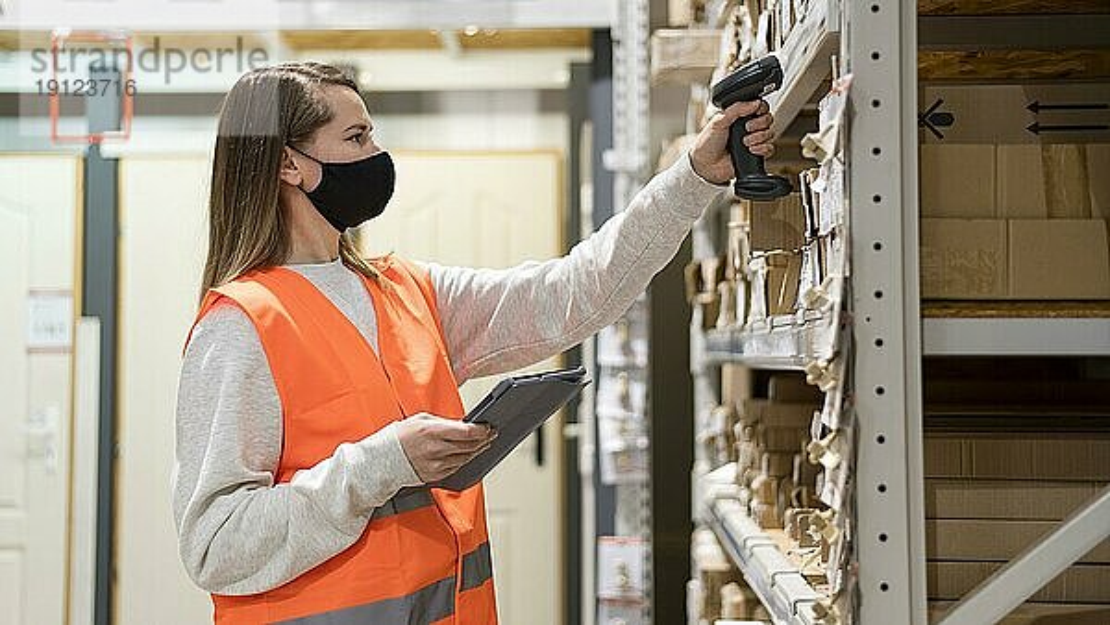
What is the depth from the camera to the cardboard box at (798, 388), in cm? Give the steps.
Edge pixels: (768, 394), (822, 394)
Physical size parallel to the image plane ≈ 9.4 cm
Size in the image = 822 - 768 = 54 px
Focal length ≈ 1480 px
Depth = focal length · physical size / size in the image = 1480 · 9.4 / 54 = 257.6 cm
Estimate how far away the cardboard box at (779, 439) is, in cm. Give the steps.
Edge pixels: (757, 438), (808, 439)
Physical size parallel to the image plane ≈ 8.4 cm
Size in the image = √((808 - 757)² + (439 - 438)²) = 51 px
Depth = focal length · physical size / size in the image = 1480 · 8.4 / 51 = 243.8 cm
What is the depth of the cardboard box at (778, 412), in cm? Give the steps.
Edge pixels: (741, 411), (811, 417)
Physical size parallel to the image plane ≈ 11.8 cm
Size in the image = √((811 - 741)² + (417 - 411)²) = 70 px
Depth = focal length · physical size / size in the image = 1480 · 11.8 / 70 = 249.5 cm
